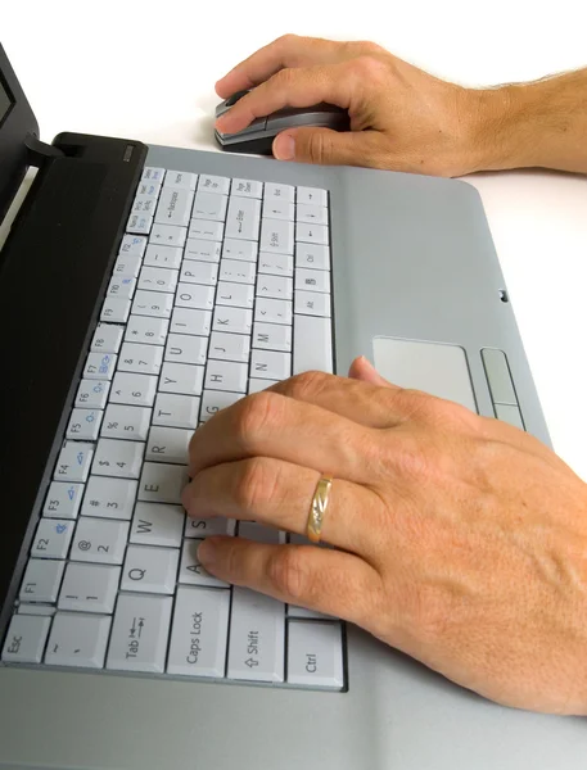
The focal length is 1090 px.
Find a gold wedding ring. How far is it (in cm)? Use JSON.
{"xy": [319, 508], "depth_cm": 37.6}
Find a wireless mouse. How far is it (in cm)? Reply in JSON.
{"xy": [278, 125], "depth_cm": 59.2}
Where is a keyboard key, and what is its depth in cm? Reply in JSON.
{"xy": [199, 632], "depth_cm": 37.6}
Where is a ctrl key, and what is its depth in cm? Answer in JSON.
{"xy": [315, 653], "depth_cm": 37.5}
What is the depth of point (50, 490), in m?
0.404
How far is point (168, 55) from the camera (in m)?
0.668
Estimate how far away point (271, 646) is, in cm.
37.5
